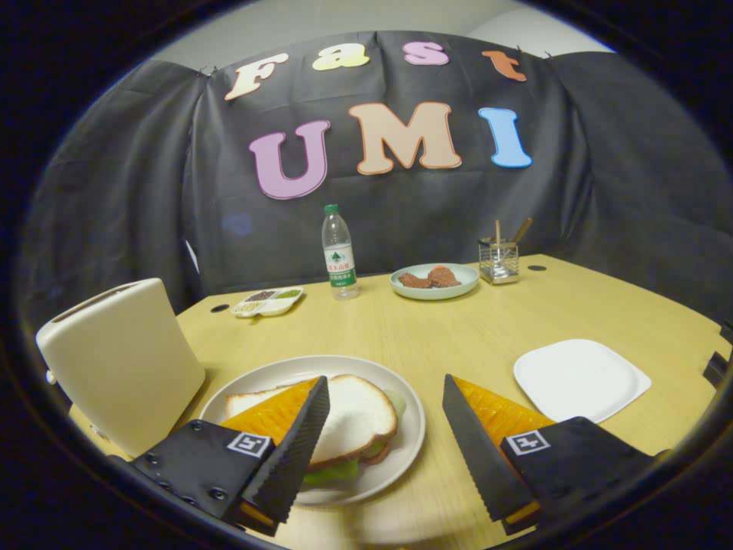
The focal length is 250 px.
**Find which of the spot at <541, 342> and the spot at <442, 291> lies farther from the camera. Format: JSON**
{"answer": "spot at <442, 291>"}

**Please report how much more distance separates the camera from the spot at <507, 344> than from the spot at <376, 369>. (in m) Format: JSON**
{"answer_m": 0.052}

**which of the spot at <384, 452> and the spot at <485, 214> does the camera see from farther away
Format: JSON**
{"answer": "spot at <485, 214>"}

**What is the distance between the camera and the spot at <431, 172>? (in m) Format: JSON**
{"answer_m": 0.768}

